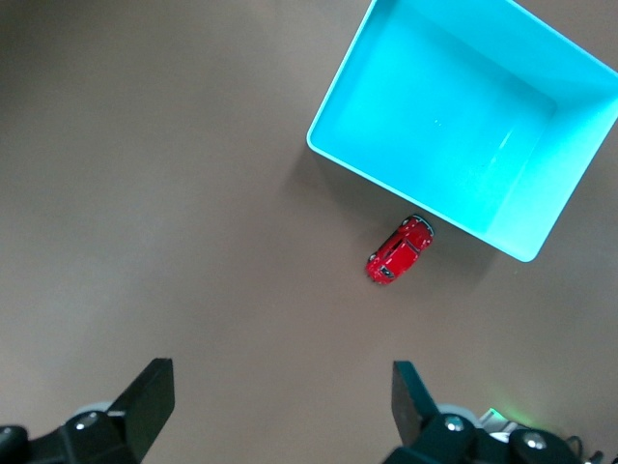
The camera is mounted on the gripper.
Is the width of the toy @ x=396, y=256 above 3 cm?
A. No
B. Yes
B.
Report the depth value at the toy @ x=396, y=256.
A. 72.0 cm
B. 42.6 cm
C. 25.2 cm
B.
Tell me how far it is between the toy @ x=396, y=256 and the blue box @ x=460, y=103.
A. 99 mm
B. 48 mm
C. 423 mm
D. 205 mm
D.
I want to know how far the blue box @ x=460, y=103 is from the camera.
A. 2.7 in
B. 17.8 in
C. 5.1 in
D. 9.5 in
B.
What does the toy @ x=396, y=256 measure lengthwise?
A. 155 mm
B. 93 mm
B.
